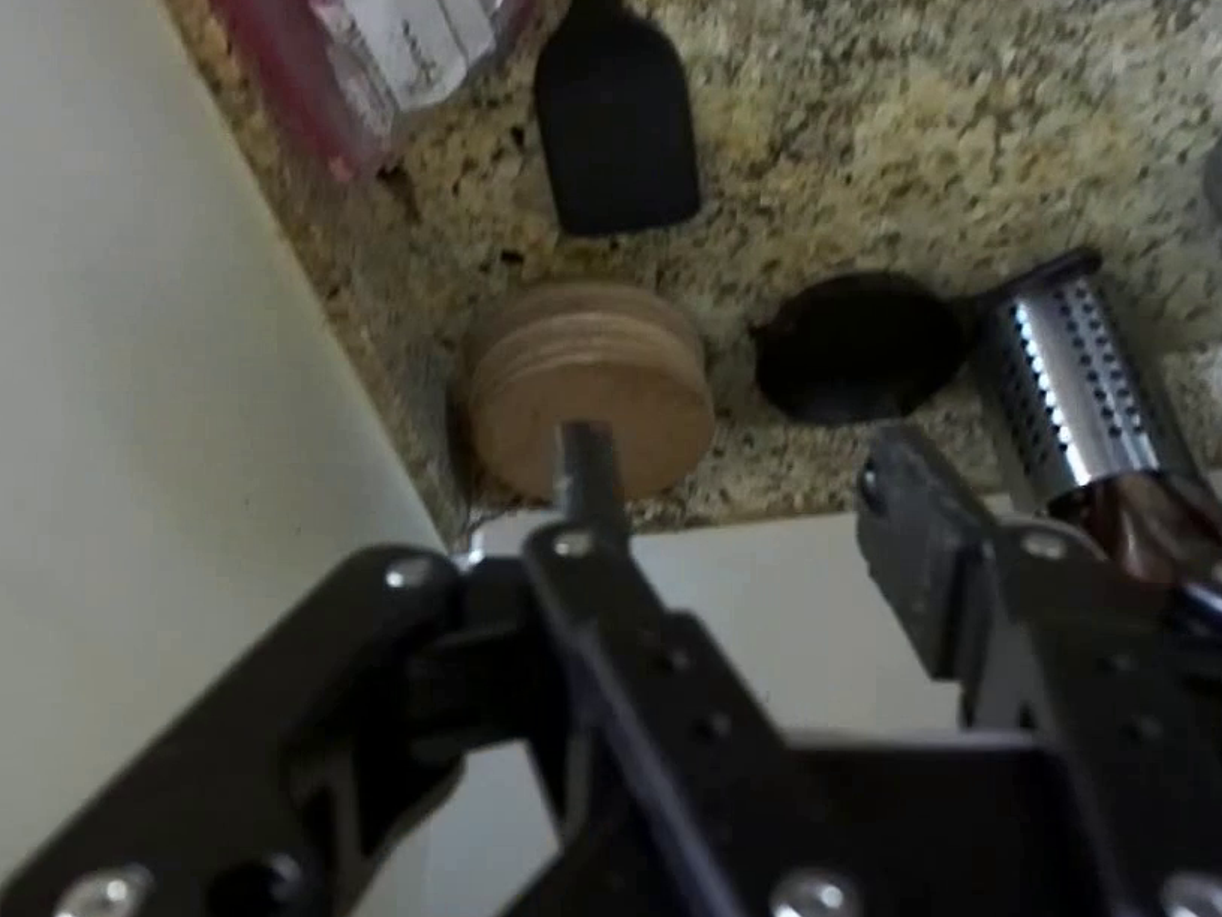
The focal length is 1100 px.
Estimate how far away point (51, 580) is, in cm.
38.5
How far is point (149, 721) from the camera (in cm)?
43.7
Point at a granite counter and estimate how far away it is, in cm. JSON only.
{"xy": [975, 60], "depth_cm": 67.1}
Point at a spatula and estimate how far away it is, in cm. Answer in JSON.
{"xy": [616, 110], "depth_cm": 68.5}
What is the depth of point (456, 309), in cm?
83.3
